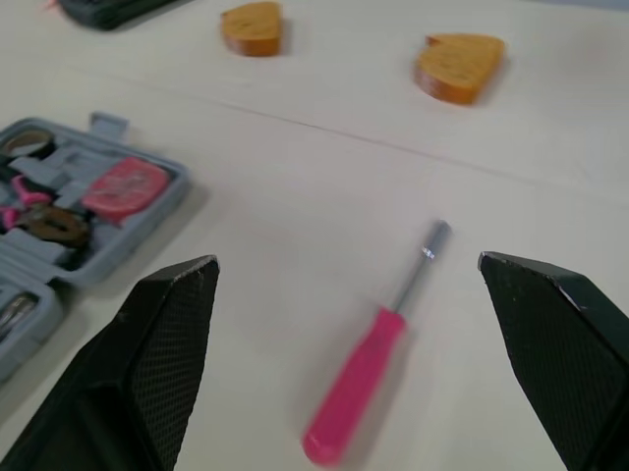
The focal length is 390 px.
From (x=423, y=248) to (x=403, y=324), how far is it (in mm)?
63

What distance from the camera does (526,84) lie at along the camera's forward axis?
1.289ft

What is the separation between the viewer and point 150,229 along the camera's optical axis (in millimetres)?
276

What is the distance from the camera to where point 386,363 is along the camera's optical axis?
0.672 feet

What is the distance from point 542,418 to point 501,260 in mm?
34

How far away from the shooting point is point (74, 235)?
0.27 m

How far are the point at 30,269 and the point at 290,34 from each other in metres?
0.41

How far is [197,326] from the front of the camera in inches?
3.35

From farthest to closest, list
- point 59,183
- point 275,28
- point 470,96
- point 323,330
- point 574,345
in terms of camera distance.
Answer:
point 275,28 → point 470,96 → point 59,183 → point 323,330 → point 574,345

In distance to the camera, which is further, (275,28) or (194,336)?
(275,28)

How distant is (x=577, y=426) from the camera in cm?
6.5

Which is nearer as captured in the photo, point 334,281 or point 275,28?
point 334,281

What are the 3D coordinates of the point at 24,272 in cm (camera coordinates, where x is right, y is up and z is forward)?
(-18.7, -2.3, 24.3)

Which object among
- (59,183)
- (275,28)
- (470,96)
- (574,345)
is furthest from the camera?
(275,28)

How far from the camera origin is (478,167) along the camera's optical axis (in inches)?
12.36

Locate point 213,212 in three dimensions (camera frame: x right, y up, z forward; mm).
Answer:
(-77, 18, 288)

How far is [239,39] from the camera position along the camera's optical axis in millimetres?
453

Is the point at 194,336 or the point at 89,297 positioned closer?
the point at 194,336

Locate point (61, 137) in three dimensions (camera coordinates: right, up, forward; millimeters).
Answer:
(-236, 92, 352)

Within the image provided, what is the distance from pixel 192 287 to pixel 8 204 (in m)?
0.30

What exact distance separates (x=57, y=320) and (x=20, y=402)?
47mm

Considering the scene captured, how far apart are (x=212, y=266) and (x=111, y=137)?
0.29m

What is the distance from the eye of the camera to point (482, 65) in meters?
0.38
